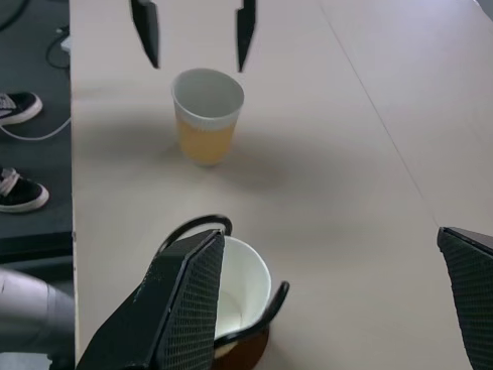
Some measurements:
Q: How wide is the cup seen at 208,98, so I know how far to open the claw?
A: 6.2 cm
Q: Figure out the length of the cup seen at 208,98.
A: 10.1 cm
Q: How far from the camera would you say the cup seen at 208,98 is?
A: 41.5 cm
